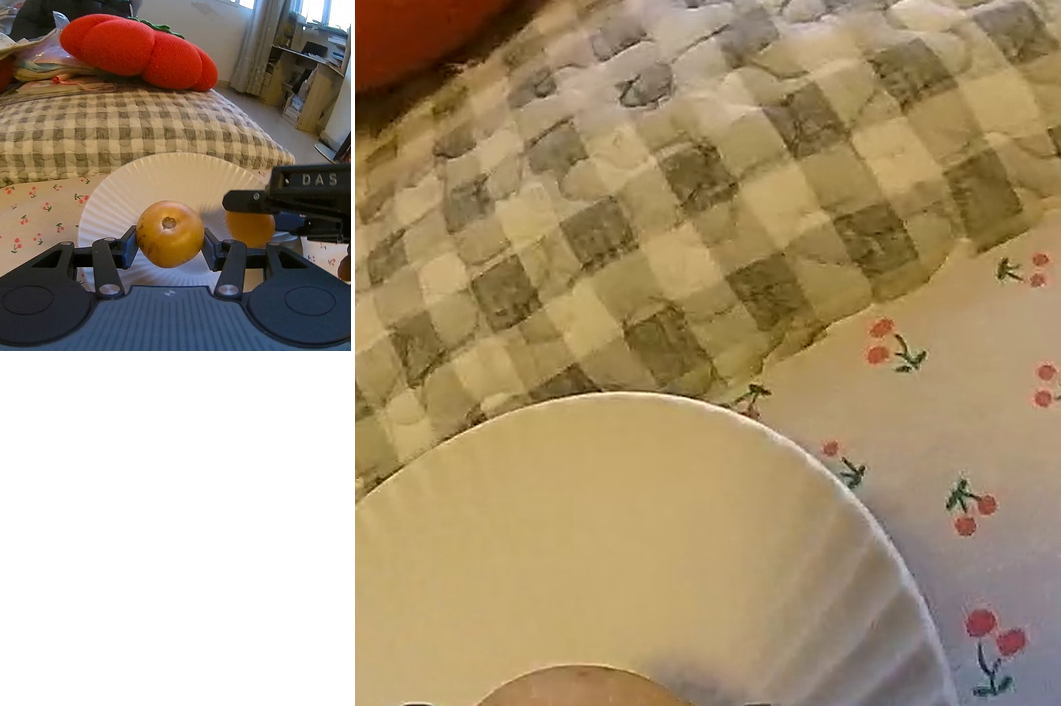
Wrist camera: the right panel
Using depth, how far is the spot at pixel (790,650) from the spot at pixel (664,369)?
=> Looks like 10.7 centimeters.
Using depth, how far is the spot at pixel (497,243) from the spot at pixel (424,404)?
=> Looks like 5.0 centimeters.
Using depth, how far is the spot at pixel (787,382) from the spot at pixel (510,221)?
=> Looks like 8.9 centimeters.
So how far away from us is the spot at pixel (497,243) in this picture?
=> Depth: 26.6 centimeters.
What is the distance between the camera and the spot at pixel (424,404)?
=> I'd say 26.6 centimeters.
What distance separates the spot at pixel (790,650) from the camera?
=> About 16.5 centimeters.
